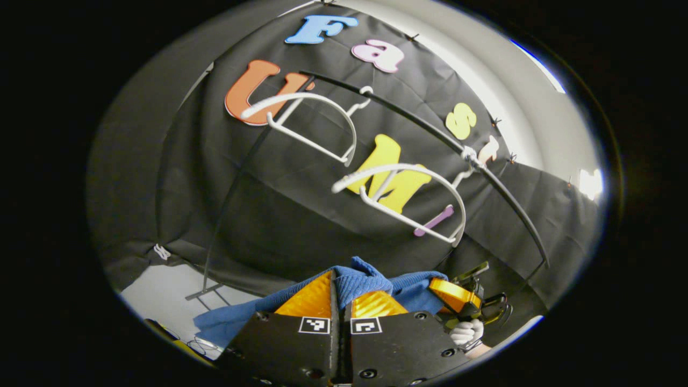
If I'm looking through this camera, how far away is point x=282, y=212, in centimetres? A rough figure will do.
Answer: It's about 68 centimetres away.
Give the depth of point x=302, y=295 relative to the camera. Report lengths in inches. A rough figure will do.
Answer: Approximately 4 inches.
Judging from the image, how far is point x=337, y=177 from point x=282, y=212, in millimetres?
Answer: Straight line: 279 millimetres.
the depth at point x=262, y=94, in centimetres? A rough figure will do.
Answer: Maybe 47 centimetres.
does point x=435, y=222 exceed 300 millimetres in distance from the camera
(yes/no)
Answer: yes
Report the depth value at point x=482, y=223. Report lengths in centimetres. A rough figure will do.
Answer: The camera is 79 centimetres from point x=482, y=223.
